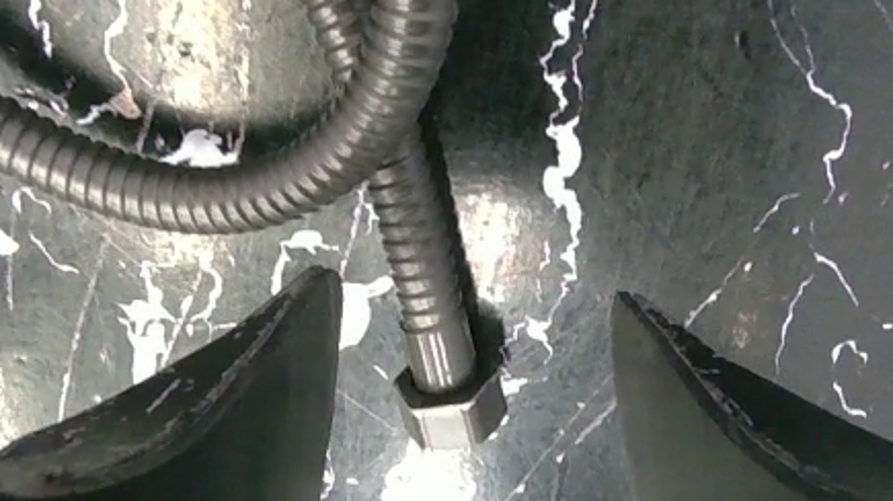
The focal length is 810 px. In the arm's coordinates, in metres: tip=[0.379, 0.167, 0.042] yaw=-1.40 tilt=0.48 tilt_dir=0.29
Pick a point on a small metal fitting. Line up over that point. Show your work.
Small metal fitting: pixel (450, 421)
Going straight down, the gripper lands at: (478, 231)
Error right in the picture ≈ -0.005 m
Error up in the picture ≈ -0.036 m
Picture right, in the arm's axes = (cos(yaw), sin(yaw)) = (cos(-1.40), sin(-1.40)) = (0.170, -0.985)
Picture up, in the arm's axes = (-sin(yaw), cos(yaw)) = (0.985, 0.170)
Move = error right * picture right + error up * picture up = -0.005 * (0.170, -0.985) + (-0.036) * (0.985, 0.170) = (-0.036, -0.001) m
New position = tip + move = (0.379, 0.167) + (-0.036, -0.001) = (0.343, 0.166) m
Length of the move = sqrt((-0.036)^2 + (-0.001)^2) = 0.036 m
Lined up before moving (within 0.02 m)? 0.036 >= 0.02, so no
